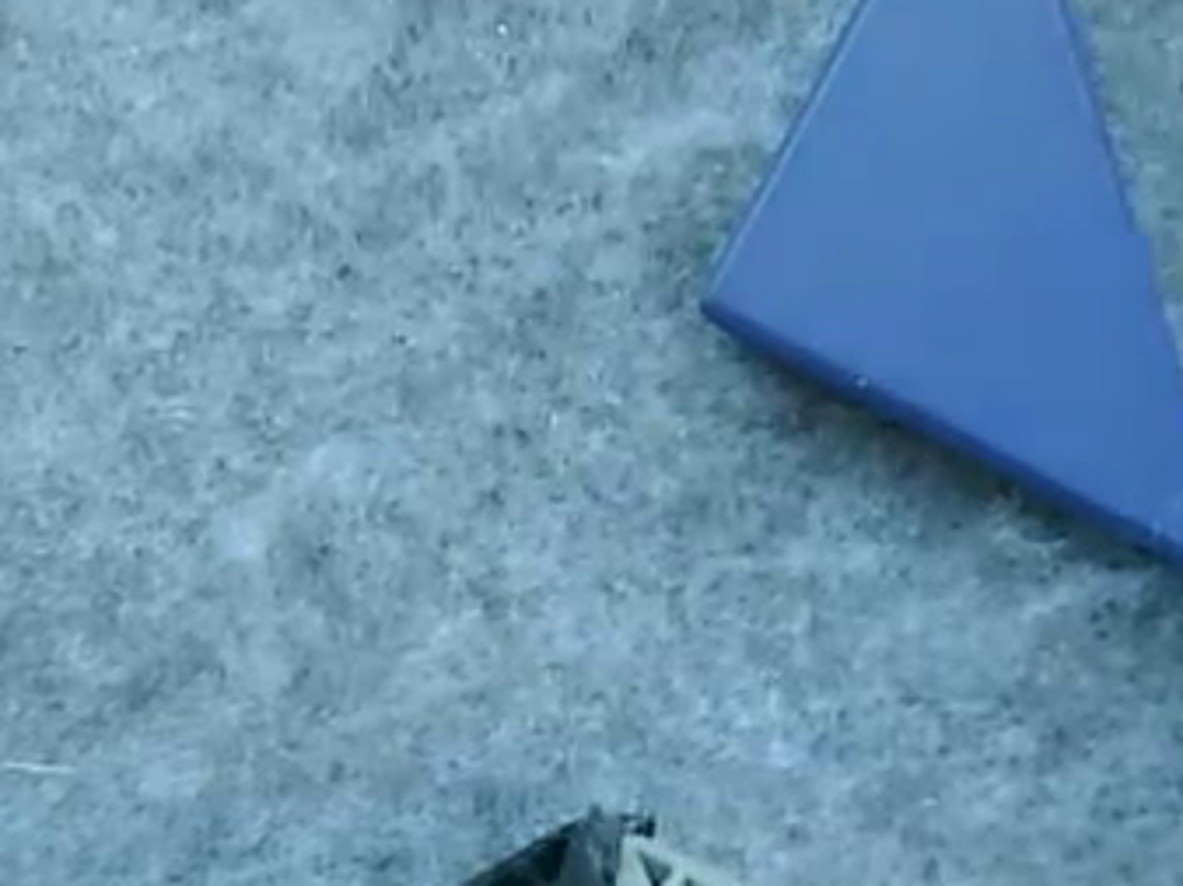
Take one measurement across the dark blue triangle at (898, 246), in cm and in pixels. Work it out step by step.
Actual size: about 3.3 cm
Edges: (705, 309), (1118, 176)
Apparent size = sqrt((1118 - 705)^2 + (309 - 176)^2) = 434 px
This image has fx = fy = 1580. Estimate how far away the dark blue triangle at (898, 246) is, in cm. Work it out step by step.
Depth = focal length * actual size / apparent size = 1580 * 3.3 / 434 = 12.0 cm
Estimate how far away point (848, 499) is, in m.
0.131
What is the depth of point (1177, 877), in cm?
12.5
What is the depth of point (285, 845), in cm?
13.8
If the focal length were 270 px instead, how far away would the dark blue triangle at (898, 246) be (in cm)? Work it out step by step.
Depth = focal length * actual size / apparent size = 270 * 3.3 / 434 = 2.1 cm
